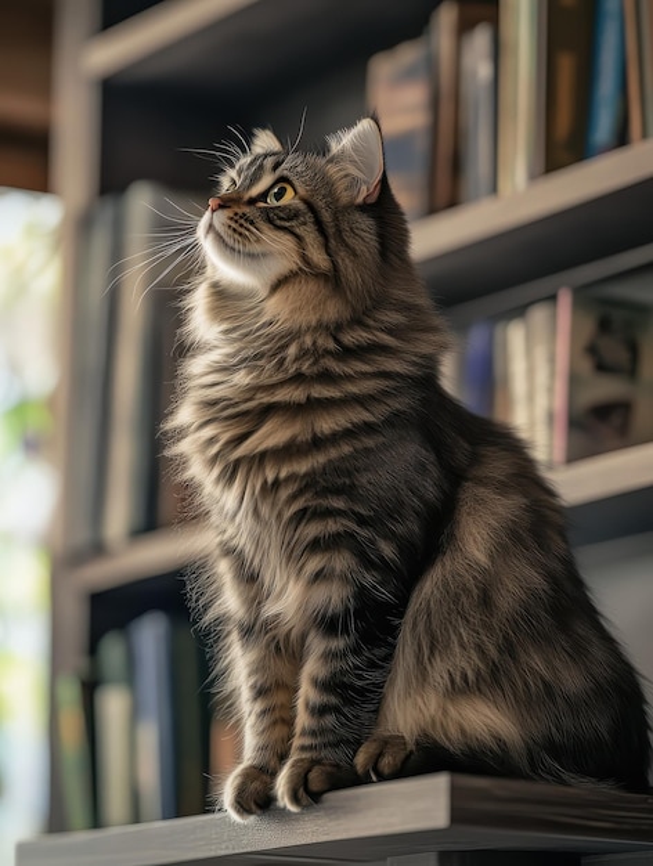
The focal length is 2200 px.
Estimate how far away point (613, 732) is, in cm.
160.5
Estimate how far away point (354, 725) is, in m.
1.570
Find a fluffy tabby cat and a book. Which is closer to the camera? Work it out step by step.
Fluffy tabby cat: at (375, 512), depth ≈ 157.5 cm
Book: at (152, 715), depth ≈ 204.2 cm
Depths: 157.5 < 204.2
Closer: fluffy tabby cat
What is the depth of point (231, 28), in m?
2.159
